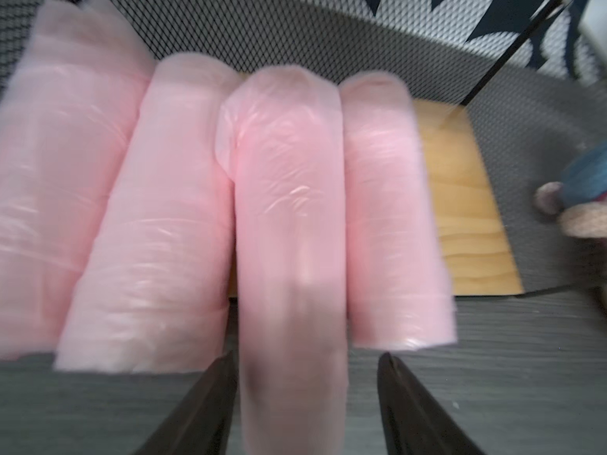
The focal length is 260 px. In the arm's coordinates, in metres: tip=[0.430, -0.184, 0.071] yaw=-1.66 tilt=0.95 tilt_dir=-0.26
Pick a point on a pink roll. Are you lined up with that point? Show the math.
Pink roll: at (289, 243)
Spot straight below the gripper: (302, 372)
Gap right in the picture ~ -0.009 m
Gap up in the picture ~ 0.040 m
Picture right, in the arm's axes = (cos(yaw), sin(yaw)) = (cos(-1.66), sin(-1.66)) = (-0.089, -0.996)
Picture up, in the arm's axes = (-sin(yaw), cos(yaw)) = (0.996, -0.089)
Move = gap right * picture right + gap up * picture up = -0.009 * (-0.089, -0.996) + 0.040 * (0.996, -0.089) = (0.041, 0.005) m
Goal = tip + move = (0.430, -0.184) + (0.041, 0.005) = (0.471, -0.179) m
Distance to move = sqrt(0.041**2 + 0.005**2) = 0.041 m
Lined up (within 0.02 m)? 0.041 >= 0.02, so no
